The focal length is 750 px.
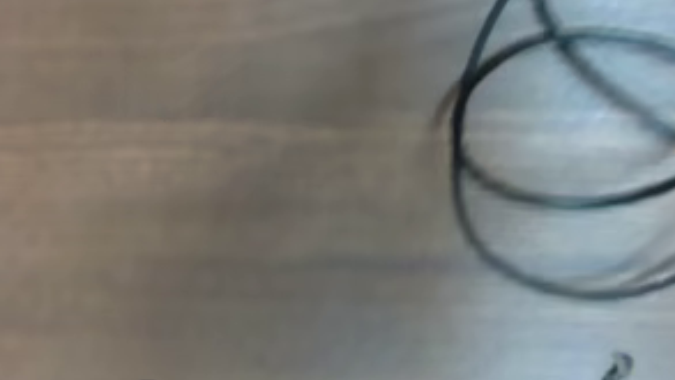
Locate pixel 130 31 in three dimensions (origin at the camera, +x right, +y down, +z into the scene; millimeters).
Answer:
(-107, -83, 396)

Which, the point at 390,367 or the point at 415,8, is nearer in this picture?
the point at 415,8

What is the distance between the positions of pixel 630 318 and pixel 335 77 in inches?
7.65

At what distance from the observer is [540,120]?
36.4 centimetres

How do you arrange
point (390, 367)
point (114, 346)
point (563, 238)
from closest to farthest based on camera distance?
point (563, 238) → point (390, 367) → point (114, 346)

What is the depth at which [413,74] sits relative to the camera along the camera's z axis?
37.2 centimetres

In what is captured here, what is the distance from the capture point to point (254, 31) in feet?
1.257

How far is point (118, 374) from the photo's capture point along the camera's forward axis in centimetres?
43.1

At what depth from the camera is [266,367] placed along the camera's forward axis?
41.4 centimetres

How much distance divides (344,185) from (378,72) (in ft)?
0.199

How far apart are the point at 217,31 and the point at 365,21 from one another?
0.250ft

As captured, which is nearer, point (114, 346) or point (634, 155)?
point (634, 155)

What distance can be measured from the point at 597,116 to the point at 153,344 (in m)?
0.267

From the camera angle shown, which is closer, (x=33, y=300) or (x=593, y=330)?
(x=593, y=330)

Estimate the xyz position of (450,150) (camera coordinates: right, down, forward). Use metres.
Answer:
(0.058, -0.020, 0.375)

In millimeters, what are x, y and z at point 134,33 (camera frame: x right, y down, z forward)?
(-104, -82, 395)

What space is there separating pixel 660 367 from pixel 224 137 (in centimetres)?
25.4

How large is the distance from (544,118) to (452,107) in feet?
0.151

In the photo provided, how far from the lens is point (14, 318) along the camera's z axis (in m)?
0.437

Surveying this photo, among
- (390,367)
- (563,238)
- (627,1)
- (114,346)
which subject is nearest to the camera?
(627,1)

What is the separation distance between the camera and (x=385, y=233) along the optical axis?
388 mm

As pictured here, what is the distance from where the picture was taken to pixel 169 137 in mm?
401

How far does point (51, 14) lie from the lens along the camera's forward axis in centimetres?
40.2
